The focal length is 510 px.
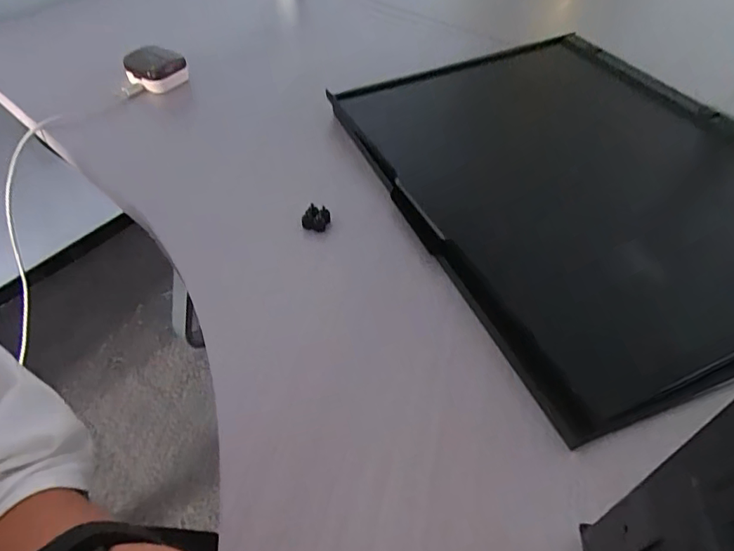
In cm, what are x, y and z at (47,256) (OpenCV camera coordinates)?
(-88.9, -5.2, 135.9)

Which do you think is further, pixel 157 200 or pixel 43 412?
pixel 157 200

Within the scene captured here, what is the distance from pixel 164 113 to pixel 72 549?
520 millimetres

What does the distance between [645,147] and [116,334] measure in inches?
46.21

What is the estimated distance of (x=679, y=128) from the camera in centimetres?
52.9

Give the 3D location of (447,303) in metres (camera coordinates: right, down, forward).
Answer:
(0.055, 0.019, 0.357)

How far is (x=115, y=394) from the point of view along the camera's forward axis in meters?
1.103

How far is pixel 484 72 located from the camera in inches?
21.89

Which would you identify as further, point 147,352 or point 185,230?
point 147,352

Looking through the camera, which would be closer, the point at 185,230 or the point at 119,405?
the point at 185,230

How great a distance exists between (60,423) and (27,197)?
1226 millimetres

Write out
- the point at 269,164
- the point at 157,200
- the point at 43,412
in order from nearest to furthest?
the point at 43,412 < the point at 269,164 < the point at 157,200

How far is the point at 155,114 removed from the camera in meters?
0.589

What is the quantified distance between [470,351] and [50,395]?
262 mm

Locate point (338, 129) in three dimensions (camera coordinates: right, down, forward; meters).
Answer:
(-0.030, -0.151, 0.528)

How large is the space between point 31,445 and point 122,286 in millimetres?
1285

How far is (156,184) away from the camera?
0.713 m

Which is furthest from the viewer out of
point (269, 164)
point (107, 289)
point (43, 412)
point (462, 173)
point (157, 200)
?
point (107, 289)

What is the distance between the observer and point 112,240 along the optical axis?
4.422 feet

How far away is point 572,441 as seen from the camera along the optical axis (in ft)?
0.954

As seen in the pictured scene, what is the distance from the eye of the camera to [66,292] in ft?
4.670

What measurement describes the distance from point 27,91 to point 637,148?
123.6 centimetres

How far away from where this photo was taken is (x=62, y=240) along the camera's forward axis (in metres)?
1.332
